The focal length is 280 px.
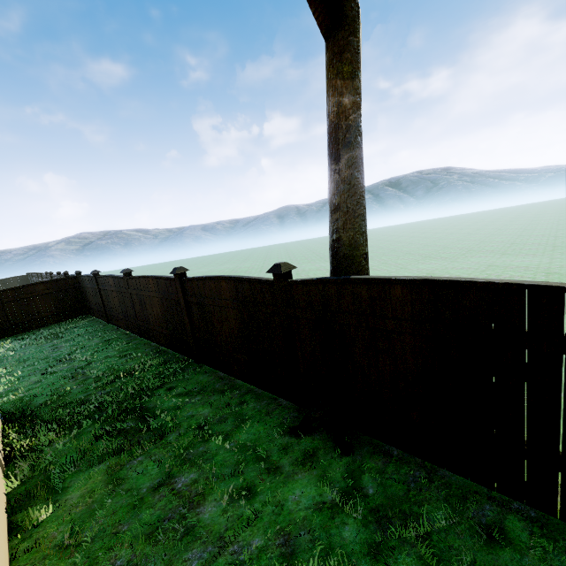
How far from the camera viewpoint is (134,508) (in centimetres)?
311

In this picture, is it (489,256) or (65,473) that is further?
(489,256)

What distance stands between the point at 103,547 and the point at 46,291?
14056 mm

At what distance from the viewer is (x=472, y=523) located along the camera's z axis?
2.34 metres

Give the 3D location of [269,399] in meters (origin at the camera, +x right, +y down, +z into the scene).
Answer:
(-0.23, 1.94, 4.71)

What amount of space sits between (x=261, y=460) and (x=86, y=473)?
2364 mm

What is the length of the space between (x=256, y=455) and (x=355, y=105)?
451 cm

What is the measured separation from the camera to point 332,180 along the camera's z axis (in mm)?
3605

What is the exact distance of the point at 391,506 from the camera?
270 cm

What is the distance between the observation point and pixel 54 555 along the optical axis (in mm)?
2734

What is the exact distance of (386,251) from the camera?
853 inches

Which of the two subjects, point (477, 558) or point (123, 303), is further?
point (123, 303)

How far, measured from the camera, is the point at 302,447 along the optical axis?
3.58 m

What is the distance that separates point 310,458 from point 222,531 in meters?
1.17

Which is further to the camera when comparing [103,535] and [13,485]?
[13,485]

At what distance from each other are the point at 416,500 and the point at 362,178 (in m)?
3.53

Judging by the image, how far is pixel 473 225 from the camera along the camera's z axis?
31156mm

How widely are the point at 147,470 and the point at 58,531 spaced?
924 millimetres

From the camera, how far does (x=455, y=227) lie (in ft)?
103

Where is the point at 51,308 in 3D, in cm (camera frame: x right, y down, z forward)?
(-1087, 118, 1330)

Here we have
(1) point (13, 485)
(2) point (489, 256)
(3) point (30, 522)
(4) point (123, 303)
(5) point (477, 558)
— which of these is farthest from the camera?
(2) point (489, 256)

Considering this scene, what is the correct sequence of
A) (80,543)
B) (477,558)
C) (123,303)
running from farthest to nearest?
(123,303)
(80,543)
(477,558)

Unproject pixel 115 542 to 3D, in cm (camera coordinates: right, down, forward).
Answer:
(-164, 255, 278)
